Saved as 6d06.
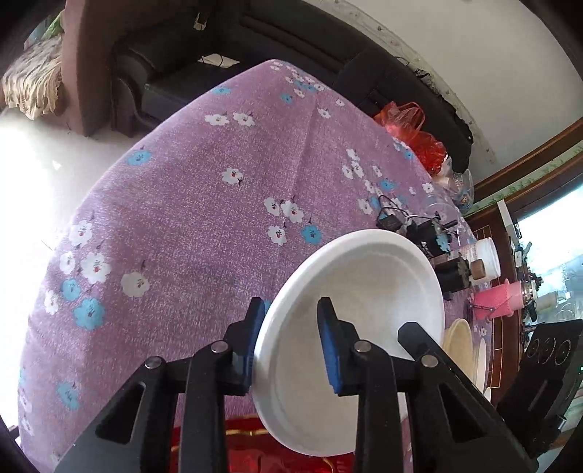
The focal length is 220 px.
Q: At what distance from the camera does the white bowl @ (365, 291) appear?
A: 13.4 cm
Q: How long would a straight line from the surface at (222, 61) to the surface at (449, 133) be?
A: 132.7 cm
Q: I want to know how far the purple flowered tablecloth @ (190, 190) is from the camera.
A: 17.1 cm
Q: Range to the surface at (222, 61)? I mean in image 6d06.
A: 79.7 cm
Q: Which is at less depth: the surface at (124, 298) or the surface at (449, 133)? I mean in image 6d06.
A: The surface at (124, 298)
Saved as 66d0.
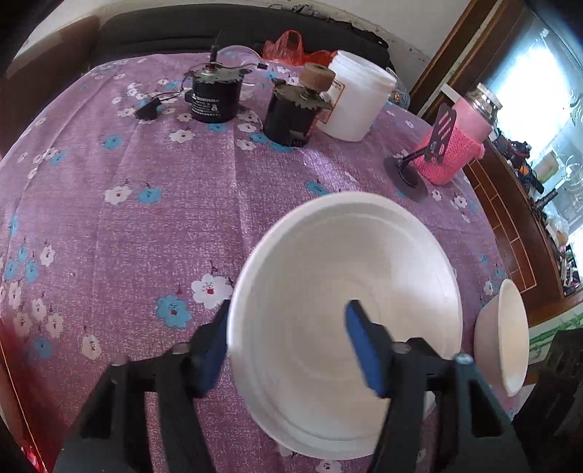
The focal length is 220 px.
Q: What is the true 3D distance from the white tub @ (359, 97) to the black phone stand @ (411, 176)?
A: 13.8 cm
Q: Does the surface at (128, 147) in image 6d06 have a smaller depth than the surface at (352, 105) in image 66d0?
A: No
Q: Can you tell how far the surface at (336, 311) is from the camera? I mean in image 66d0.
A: 14.4 cm
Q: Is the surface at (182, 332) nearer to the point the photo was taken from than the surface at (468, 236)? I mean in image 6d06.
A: Yes
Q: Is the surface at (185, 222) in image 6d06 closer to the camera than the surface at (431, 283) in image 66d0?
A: No
